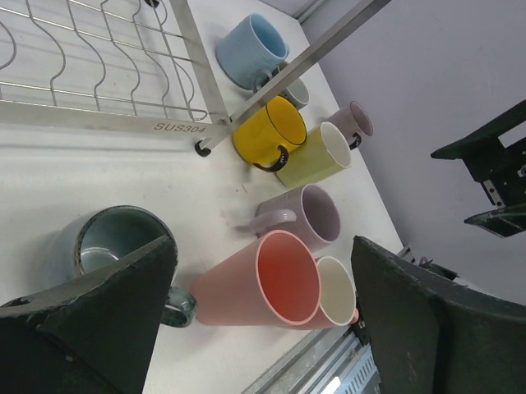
- Is the pink mug seen at x=285, y=295 beyond where the jaws end up after a 7.4 cm advance along their pointing direction? Answer yes or no.
- No.
- Moving forward 10 cm along where it's aimed, does the hand stay short of the pale green cup? Answer yes or no.
- Yes.
- What is the lateral distance, with direction, from the gripper tips to the pale green cup? A rough figure will do. Reply in plain English.
- I need to move sideways to line up with the pale green cup, and the move is 9 cm to the right.
- How far apart sideways are the gripper tips and the pink mug seen at x=285, y=295, and in what direction? A rough figure will do. Reply in plain English.
- In the left-right direction, the pink mug seen at x=285, y=295 is displaced from the claw by 2 cm to the right.
